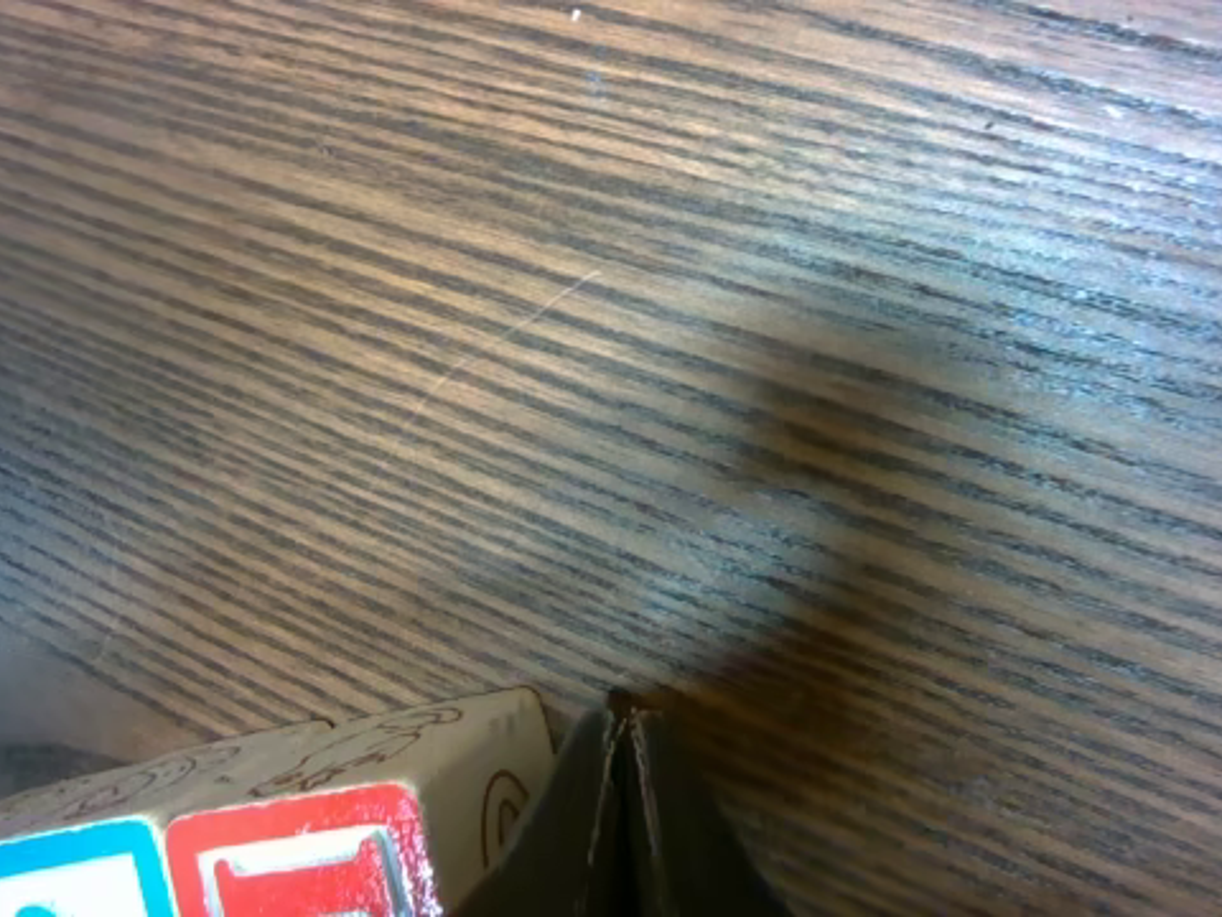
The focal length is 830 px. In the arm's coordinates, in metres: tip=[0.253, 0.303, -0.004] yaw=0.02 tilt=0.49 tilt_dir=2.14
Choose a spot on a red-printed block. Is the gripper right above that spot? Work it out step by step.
Red-printed block: at (311, 854)
Spot straight below the gripper: (621, 746)
Gap right in the picture ≈ -0.020 m
Gap up in the picture ≈ -0.001 m
Picture right, in the arm's axes = (cos(yaw), sin(yaw)) = (cos(0.02), sin(0.02)) = (1.000, 0.020)
Picture up, in the arm's axes = (-sin(yaw), cos(yaw)) = (-0.020, 1.000)
Move = gap right × picture right + gap up × picture up = -0.020 × (1.000, 0.020) + (-0.001) × (-0.020, 1.000) = (-0.020, -0.001) m
New position = tip + move = (0.253, 0.303) + (-0.020, -0.001) = (0.233, 0.302) m
Length of the move = √((-0.020)² + (-0.001)²) = 0.02002 m
Lined up (within 0.02 m)? 0.02002 ≥ 0.02, so no
